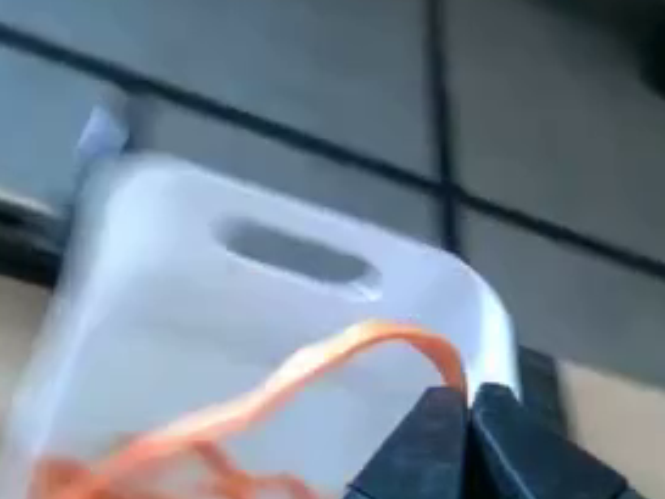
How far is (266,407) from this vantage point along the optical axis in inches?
11.47

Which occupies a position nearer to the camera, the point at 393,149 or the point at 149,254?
the point at 149,254

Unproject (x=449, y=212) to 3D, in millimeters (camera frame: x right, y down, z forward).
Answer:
(292, -89, 1942)

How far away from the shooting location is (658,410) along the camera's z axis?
393 mm

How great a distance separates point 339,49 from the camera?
7.403 feet

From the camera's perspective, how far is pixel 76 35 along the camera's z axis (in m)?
1.83

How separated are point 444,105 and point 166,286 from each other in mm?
2082

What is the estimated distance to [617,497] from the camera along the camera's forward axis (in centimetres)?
6.9

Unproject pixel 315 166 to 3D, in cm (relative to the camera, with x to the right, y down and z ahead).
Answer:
(-3.5, -19.1, 185.6)

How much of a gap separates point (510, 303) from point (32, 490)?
1634 millimetres

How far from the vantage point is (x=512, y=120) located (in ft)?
7.89

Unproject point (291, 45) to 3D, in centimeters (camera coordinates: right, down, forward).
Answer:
(-10.6, -55.0, 217.2)

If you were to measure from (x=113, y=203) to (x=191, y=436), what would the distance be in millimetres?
86

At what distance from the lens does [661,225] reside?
7.705ft

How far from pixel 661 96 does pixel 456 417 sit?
3.26 meters

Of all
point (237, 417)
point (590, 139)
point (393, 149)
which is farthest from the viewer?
point (590, 139)

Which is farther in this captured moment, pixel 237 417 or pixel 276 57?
pixel 276 57

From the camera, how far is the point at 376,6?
2536 millimetres

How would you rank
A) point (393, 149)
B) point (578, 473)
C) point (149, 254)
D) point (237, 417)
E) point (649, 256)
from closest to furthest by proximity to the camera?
point (578, 473) < point (149, 254) < point (237, 417) < point (393, 149) < point (649, 256)

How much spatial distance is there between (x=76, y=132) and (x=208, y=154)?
10.53 inches

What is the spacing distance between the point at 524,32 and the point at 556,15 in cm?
32.3

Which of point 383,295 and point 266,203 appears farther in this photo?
point 383,295

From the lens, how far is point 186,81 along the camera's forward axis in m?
1.88
